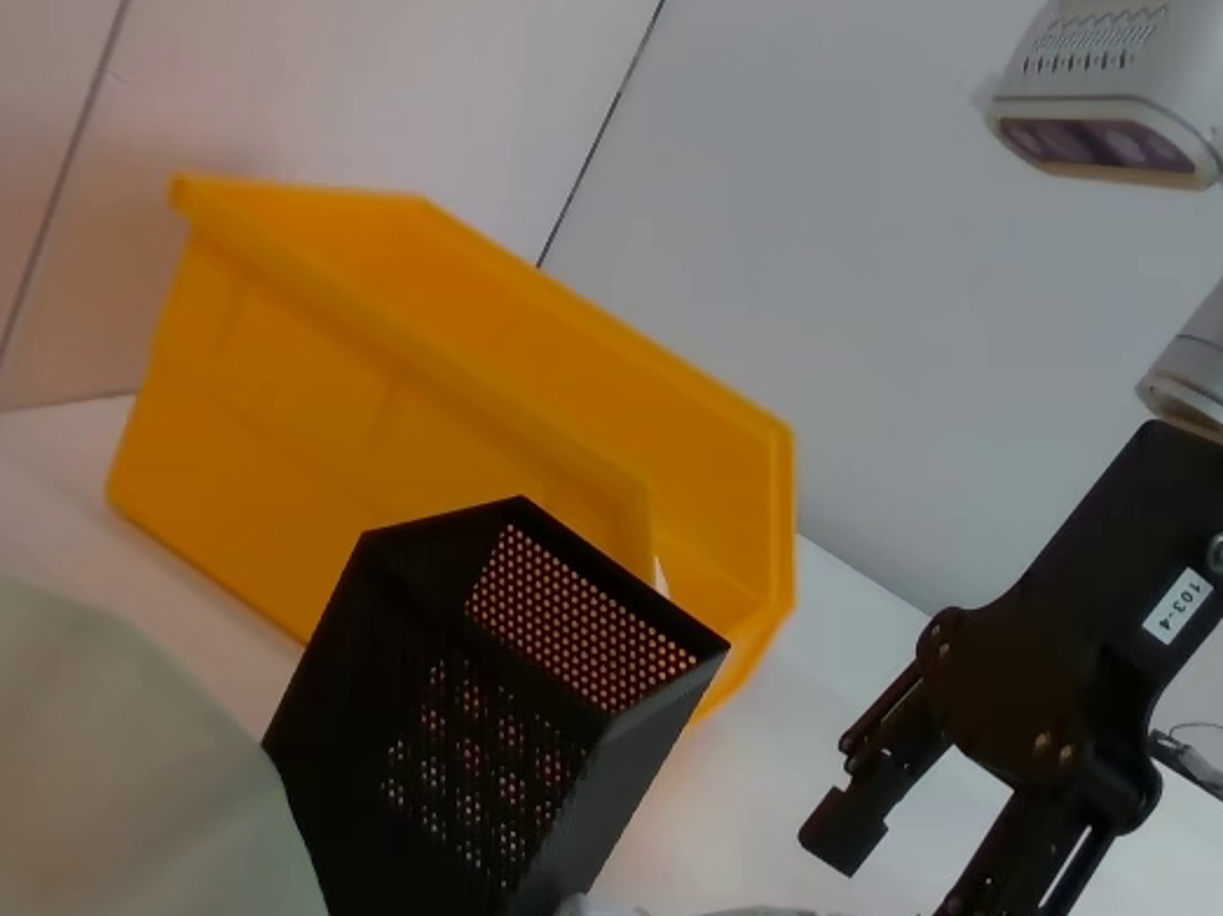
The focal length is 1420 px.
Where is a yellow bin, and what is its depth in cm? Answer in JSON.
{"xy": [364, 368], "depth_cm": 43.6}
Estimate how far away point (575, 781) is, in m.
0.30
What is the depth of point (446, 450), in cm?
43.2
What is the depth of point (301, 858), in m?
0.30
